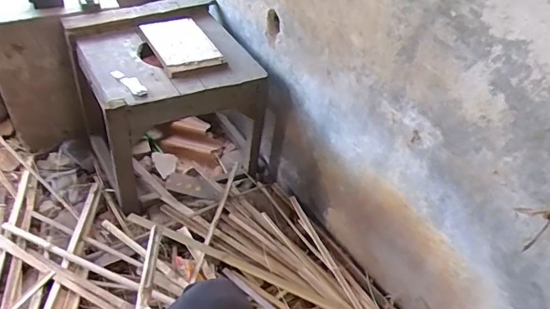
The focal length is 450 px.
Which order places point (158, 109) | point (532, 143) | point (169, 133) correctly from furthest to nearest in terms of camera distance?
point (169, 133) → point (158, 109) → point (532, 143)

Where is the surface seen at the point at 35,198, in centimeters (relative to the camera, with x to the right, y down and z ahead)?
(-65.0, 12.0, 123.5)

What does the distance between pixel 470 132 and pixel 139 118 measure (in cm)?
70.2

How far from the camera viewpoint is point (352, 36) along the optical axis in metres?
0.920

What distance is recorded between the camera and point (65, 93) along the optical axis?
1.218 m

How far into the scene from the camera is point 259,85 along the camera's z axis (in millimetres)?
1148

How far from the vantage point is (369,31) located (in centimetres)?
87.7

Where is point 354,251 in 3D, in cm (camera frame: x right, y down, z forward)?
(21.1, 25.8, 118.4)

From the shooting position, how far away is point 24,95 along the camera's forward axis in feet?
3.921

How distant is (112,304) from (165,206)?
0.299m

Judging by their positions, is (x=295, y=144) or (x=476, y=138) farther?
(x=295, y=144)

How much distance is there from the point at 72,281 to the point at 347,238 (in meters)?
0.678

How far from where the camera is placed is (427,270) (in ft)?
3.180

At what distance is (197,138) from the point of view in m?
1.470

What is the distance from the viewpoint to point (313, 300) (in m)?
1.076

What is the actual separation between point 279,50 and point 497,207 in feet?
2.150

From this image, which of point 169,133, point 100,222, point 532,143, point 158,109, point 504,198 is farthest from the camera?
point 169,133

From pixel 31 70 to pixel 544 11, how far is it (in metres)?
1.137

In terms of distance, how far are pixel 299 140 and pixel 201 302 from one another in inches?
30.34

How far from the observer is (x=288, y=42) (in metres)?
1.113

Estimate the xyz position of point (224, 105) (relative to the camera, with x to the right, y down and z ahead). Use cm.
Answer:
(-12.7, -12.3, 112.3)

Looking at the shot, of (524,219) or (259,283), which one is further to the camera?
(259,283)

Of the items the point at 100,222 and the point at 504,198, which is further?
the point at 100,222
